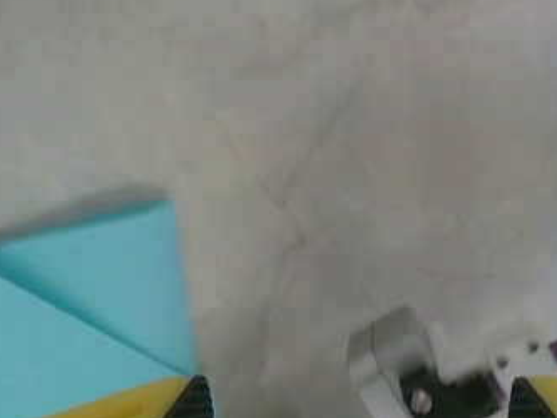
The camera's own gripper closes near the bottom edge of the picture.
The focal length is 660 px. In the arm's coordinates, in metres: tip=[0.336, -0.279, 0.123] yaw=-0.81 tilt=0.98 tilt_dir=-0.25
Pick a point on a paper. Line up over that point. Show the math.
Paper: at (29, 311)
Going straight down, the gripper lands at: (15, 308)
Error right in the image ≈ 0.003 m
Error up in the image ≈ -0.001 m
Image right, in the arm's axes = (cos(yaw), sin(yaw)) = (cos(-0.81), sin(-0.81)) = (0.689, -0.724)
Image up, in the arm's axes = (-sin(yaw), cos(yaw)) = (0.724, 0.689)
Move = error right × image right + error up × image up = 0.003 × (0.689, -0.724) + (-0.001) × (0.724, 0.689) = (0.001, -0.003) m
Goal = tip + move = (0.336, -0.279) + (0.001, -0.003) = (0.337, -0.282) m
Distance to move = √(0.001² + (-0.003)²) = 0.003 m
Lined up already (within 0.02 m)? 0.003 < 0.02, so yes
